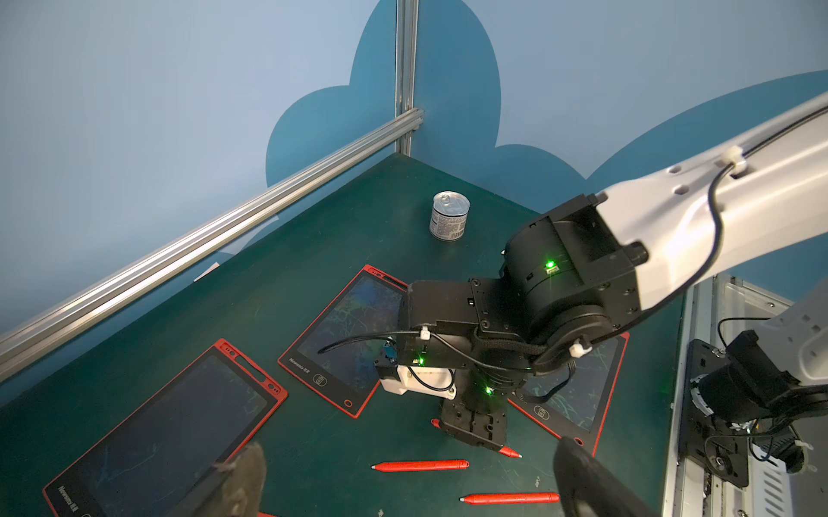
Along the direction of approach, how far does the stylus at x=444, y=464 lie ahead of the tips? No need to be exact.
6 in
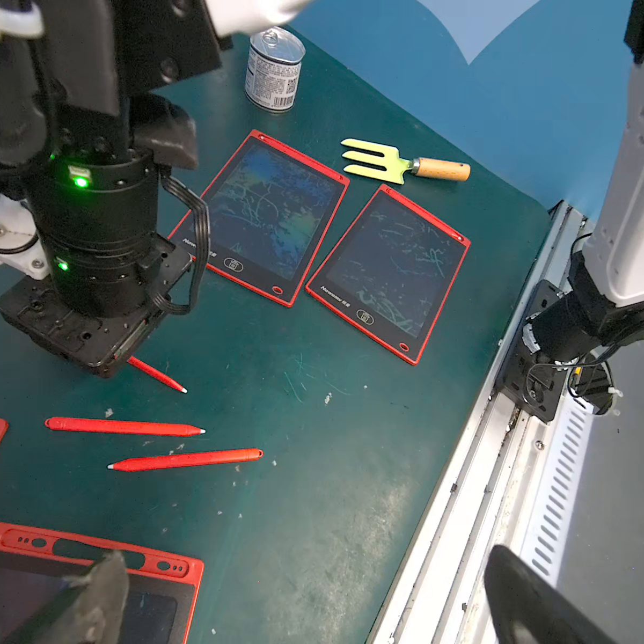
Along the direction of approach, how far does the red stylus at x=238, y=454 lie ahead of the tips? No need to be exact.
6 in
